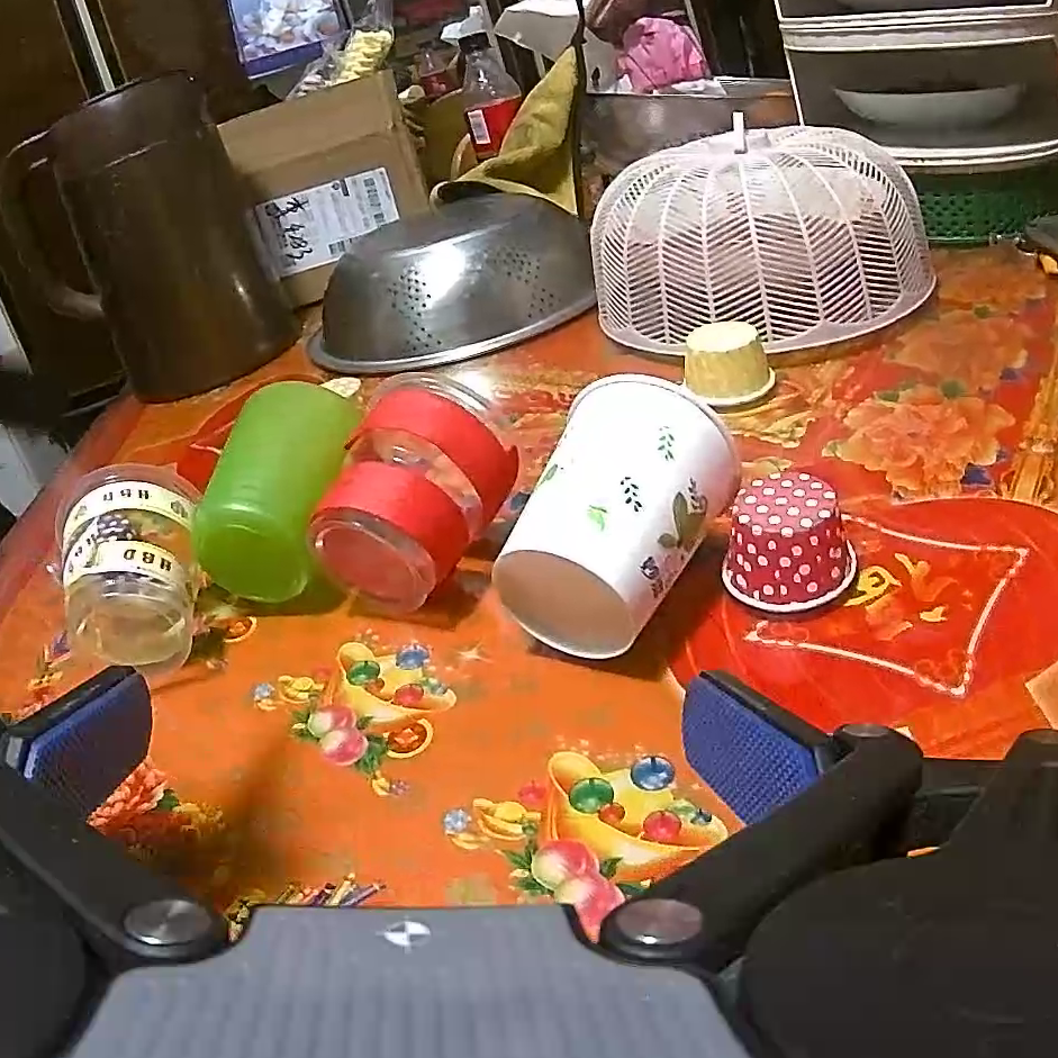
Would a 5in slot accommodate the white paper cup widthwise? Yes or no?
yes
Taking depth into account, what's the distance between the white paper cup @ column 644, row 463 and the metal colander @ column 488, row 271?
13in
So how long's the white paper cup?
4in
